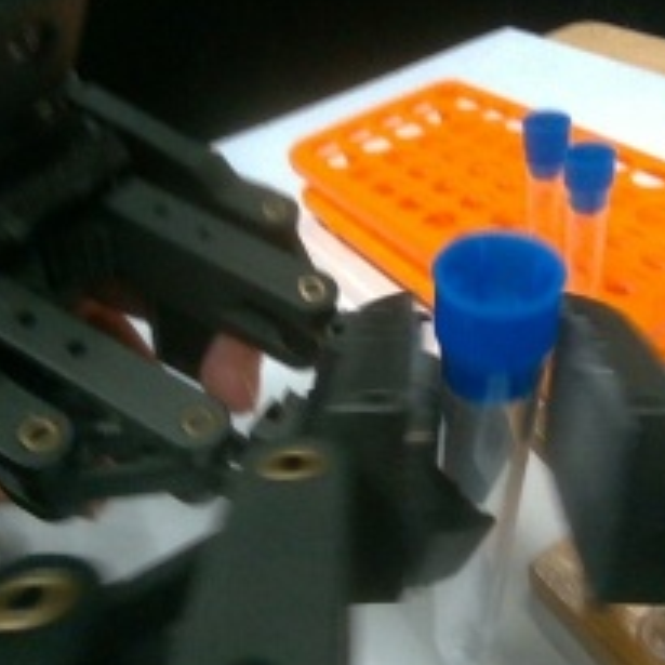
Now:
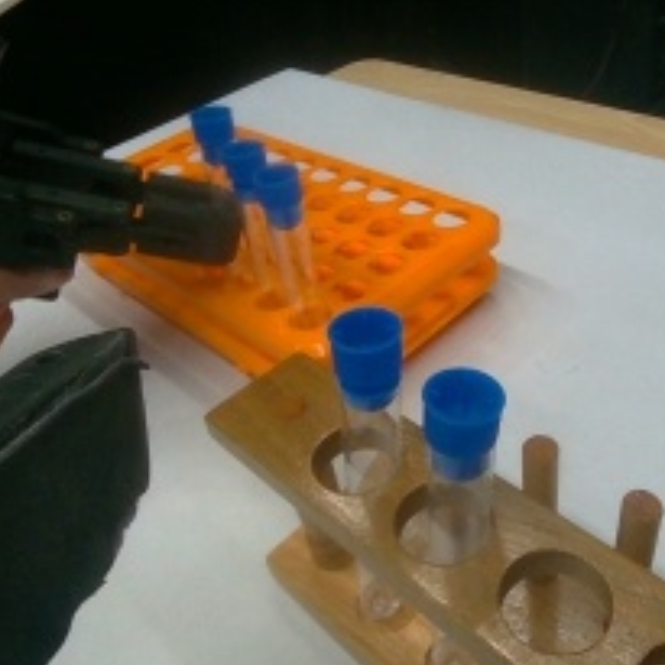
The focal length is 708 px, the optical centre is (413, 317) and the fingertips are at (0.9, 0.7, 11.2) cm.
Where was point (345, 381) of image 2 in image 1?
out of view
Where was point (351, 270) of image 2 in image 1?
[619, 262]
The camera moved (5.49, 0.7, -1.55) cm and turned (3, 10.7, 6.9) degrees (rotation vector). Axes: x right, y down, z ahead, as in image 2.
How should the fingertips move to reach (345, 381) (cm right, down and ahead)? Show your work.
In image 1: out of view, so can't triangulate
Depth by eye ≈ 15.4 cm
Right of the camera = (x − centre x) × depth ÷ focal length = (345 − 413) × 15.4 ÷ 708 = -1.5 cm
Down from the camera = (y − centre y) × depth ÷ focal length = (381 − 317) × 15.4 ÷ 708 = 1.4 cm
Offset = (right, down, depth) − fingertips = (-1.5, 1.4, 15.4) − (0.9, 0.7, 11.2) = (-2.4, 0.7, 4.2) cm
Would the fingertips close on that exact spot? no
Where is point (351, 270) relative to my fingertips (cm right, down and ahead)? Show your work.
In image 1: (619, 262)
Lens distortion: small
With the camera's turn undone = (619, 262) rotated by (-3, -10.7, -6.9) degrees = (476, 285)
Shift in x = 476 − 351 = 125 px
Pixels from centre = 476 − 413 = 63 px
Depth = (focal length × move right − pixels from centre × move ahead) ÷ shift = (708 × 5.49 − 63 × (-1.55)) ÷ 125 = (3886.92 − (-97.65)) ÷ 125 = 3984.57 ÷ 125 = 31.9 cm
Right of the camera = (x − centre x) × depth ÷ focal length = (351 − 413) × 31.9 ÷ 708 = -2.8 cm
Down from the camera = (y − centre y) × depth ÷ focal length = (270 − 317) × 31.9 ÷ 708 = -2.1 cm
Offset = (right, down, depth) − fingertips = (-2.8, -2.1, 31.9) − (0.9, 0.7, 11.2) = (-3.7, -2.8, 20.7) cm
Would the fingertips close on that exact spot? no
